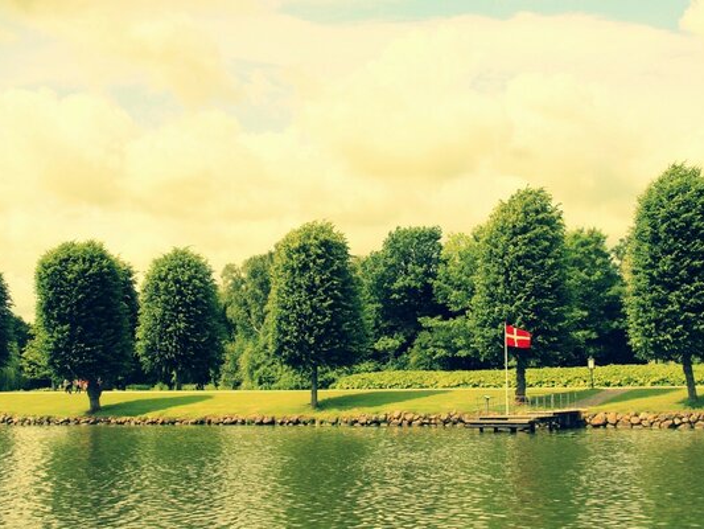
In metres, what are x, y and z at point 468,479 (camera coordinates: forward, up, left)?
(47.96, -11.15, -6.04)

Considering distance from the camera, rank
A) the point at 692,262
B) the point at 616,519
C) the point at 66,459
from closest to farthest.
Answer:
the point at 616,519
the point at 66,459
the point at 692,262

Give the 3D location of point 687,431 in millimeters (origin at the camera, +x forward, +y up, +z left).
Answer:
(69744, -12673, -25445)

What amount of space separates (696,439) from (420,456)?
795 inches

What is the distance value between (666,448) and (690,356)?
2205 centimetres

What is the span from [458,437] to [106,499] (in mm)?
32019

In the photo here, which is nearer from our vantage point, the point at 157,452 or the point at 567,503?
the point at 567,503

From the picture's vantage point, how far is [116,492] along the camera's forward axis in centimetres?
4753

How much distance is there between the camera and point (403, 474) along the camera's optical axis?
166 feet

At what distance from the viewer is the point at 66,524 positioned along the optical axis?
3922 centimetres

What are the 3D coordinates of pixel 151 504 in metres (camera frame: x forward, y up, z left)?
(43.68, -11.27, 9.43)

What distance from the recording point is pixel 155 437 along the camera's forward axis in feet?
257

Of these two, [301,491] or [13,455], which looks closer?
[301,491]

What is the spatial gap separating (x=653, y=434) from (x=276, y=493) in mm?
34465

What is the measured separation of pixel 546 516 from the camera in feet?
122

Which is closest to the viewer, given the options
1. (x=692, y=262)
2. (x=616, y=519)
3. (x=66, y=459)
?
(x=616, y=519)

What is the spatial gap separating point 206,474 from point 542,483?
19.5 metres

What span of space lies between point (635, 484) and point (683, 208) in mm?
39337

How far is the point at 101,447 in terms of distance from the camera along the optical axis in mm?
70162

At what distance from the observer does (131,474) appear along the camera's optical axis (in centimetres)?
5452

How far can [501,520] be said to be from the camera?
36.7 m

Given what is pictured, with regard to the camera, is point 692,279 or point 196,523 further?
point 692,279

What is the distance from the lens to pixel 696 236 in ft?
255
